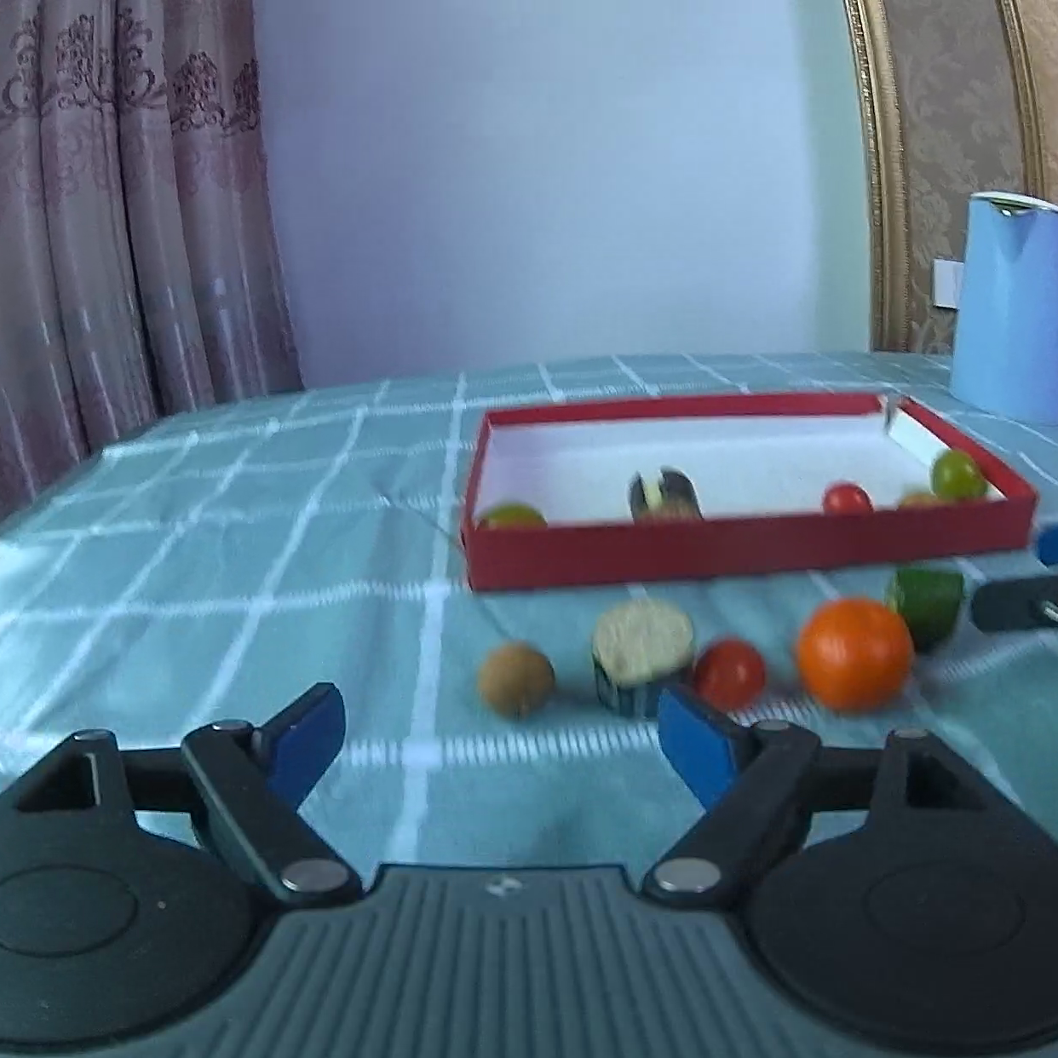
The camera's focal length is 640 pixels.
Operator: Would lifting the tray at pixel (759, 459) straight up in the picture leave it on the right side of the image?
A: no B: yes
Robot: B
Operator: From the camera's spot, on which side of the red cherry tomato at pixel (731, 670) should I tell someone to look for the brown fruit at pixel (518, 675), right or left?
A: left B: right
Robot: A
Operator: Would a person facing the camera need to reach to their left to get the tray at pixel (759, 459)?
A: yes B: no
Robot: A
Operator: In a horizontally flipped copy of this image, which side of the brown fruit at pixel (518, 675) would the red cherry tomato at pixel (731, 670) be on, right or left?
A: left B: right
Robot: A
